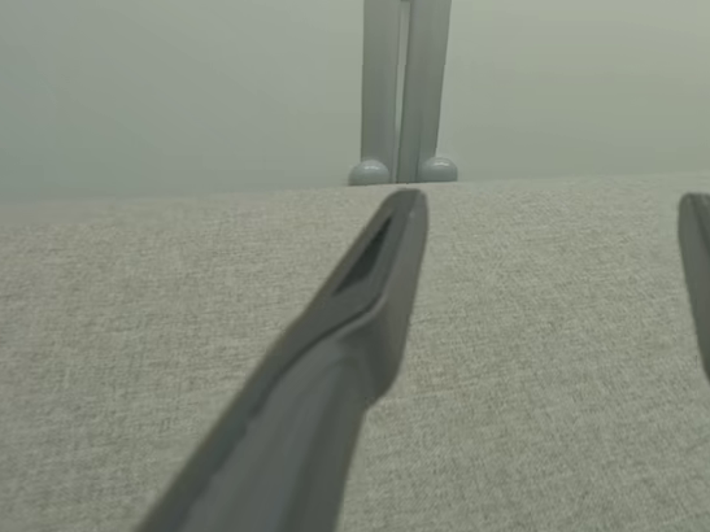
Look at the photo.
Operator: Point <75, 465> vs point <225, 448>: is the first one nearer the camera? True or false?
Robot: false
